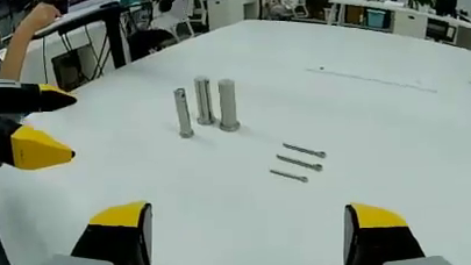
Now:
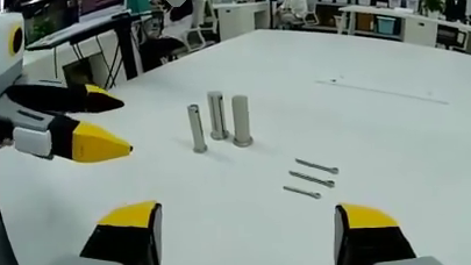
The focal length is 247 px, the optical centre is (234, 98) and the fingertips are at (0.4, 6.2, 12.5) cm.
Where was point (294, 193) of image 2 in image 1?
[281, 177]
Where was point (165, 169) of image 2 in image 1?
[151, 154]
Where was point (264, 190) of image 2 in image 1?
[251, 174]
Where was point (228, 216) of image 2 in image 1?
[215, 201]
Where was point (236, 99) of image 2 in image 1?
[223, 83]
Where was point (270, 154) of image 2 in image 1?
[257, 138]
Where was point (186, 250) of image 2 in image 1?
[174, 238]
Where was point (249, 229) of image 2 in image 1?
[236, 214]
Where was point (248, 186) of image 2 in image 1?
[235, 170]
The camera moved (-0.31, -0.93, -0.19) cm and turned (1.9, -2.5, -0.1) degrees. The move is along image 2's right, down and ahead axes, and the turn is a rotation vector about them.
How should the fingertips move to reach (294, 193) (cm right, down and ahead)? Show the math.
Same point in image 1: (281, 177)
Lens distortion: small
Corrected for the turn = (281, 177) rotated by (-1.9, 2.5, 0.1) degrees = (293, 187)
Parallax in y = 187 - 193 = -6 px, too small to triangulate
Depth by eye ~ 23.1 cm
Right of the camera ~ 6.0 cm
Down from the camera ~ 9.6 cm
From the fingertips = (right, down, depth) - fingertips = (6.0, 9.6, 23.1) - (0.4, 6.2, 12.5) = (5.6, 3.4, 10.6) cm
If I closed now, would that point be between the fingertips? no
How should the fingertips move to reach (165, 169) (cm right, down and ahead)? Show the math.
Same point in image 1: (151, 154)
Lens distortion: small
Corrected for the turn = (151, 154) rotated by (-1.9, 2.5, 0.1) degrees = (162, 162)
Parallax in y = 162 - 169 = -7 px, too small to triangulate
Depth by eye ~ 28.1 cm
Right of the camera ~ -8.3 cm
Down from the camera ~ 8.5 cm
From the fingertips = (right, down, depth) - fingertips = (-8.3, 8.5, 28.1) - (0.4, 6.2, 12.5) = (-8.7, 2.3, 15.6) cm
If I closed now, would that point be between the fingertips? no
